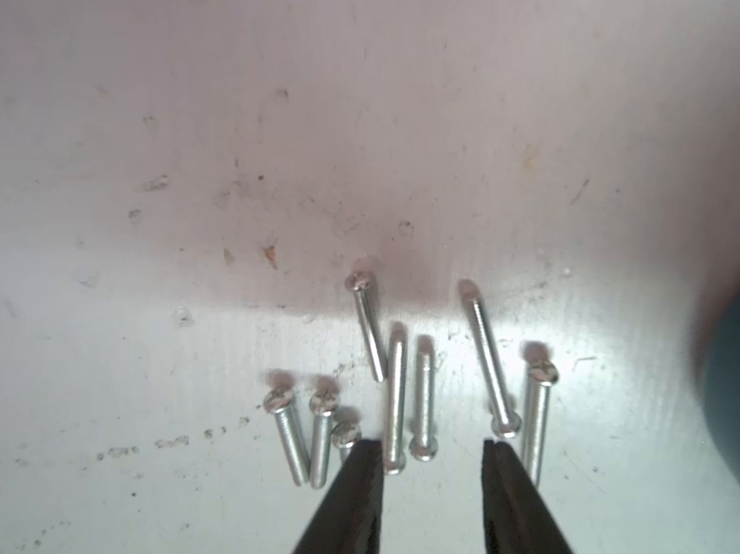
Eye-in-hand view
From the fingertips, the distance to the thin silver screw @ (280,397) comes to 55 mm.
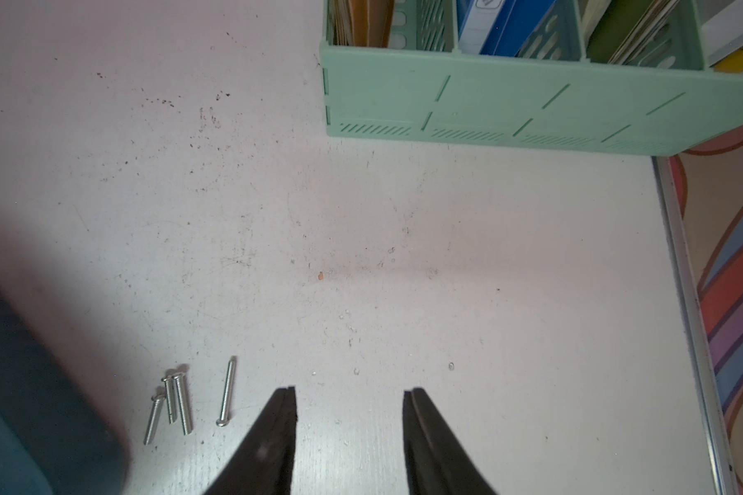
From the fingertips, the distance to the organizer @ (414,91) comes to 189 mm.
